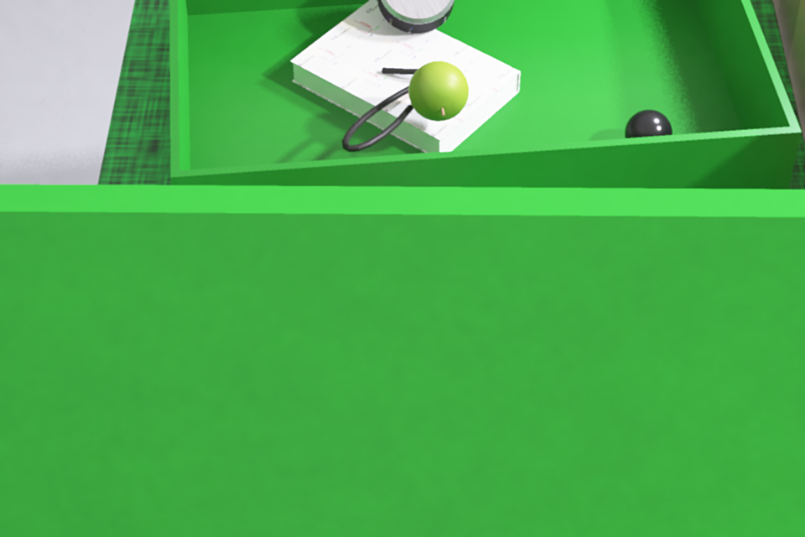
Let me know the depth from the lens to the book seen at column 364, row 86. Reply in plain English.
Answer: Estimated at 1.77 m.
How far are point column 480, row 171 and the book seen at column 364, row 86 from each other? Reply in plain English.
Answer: Roughly 0.24 m in a straight line.
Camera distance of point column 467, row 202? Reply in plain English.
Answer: Point column 467, row 202 sits about 0.85 m away.
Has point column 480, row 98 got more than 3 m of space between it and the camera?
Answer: no
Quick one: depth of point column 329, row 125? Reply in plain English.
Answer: About 1.77 m from the camera.
